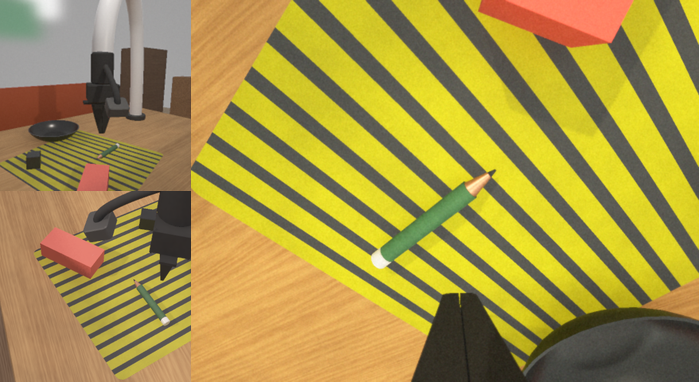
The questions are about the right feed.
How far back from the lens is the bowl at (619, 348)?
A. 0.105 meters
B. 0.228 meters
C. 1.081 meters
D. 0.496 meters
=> B. 0.228 meters
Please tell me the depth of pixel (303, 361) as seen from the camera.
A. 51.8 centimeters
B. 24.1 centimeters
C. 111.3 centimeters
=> B. 24.1 centimeters
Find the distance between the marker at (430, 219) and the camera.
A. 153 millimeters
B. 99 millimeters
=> A. 153 millimeters
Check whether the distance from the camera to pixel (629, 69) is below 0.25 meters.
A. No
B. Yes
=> B. Yes
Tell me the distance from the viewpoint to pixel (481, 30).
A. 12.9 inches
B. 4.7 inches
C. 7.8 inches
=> B. 4.7 inches
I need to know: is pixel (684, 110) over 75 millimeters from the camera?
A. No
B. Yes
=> B. Yes
